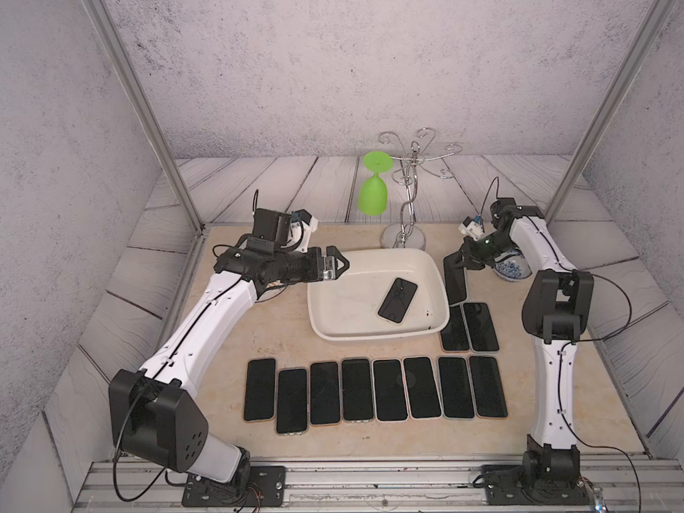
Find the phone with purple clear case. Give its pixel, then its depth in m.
(260, 373), 0.901 m
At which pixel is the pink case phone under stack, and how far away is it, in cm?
(402, 290), 105.7 cm
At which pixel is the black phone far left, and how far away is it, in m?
(292, 389), 0.878 m
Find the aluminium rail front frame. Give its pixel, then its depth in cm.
(629, 493), 74.8 cm
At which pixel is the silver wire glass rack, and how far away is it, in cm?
(418, 153), 94.1 cm
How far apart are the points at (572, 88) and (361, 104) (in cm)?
53.3
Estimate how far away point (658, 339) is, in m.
0.826
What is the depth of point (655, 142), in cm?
82.2
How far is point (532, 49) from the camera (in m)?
0.865
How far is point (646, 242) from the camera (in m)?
0.854
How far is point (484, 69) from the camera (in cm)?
89.6
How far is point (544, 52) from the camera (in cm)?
86.6
